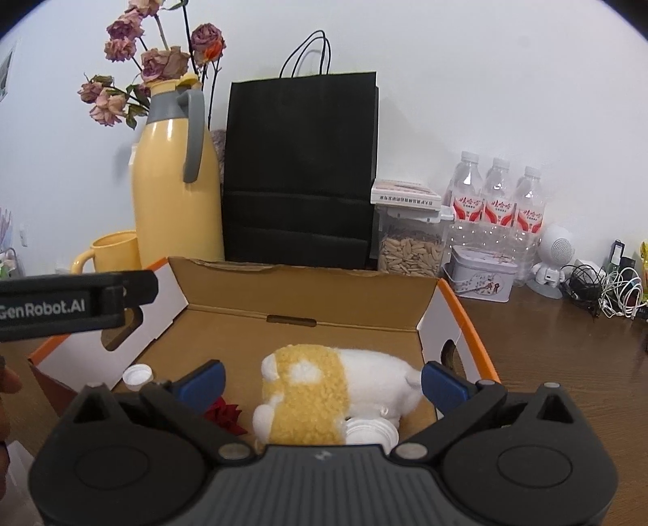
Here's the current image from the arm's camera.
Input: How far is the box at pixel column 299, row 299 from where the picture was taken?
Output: 0.340 m
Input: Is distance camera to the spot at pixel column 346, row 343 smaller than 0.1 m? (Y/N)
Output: N
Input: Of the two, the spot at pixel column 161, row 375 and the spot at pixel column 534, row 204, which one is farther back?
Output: the spot at pixel column 534, row 204
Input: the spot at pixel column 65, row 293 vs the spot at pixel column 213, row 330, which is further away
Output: the spot at pixel column 213, row 330
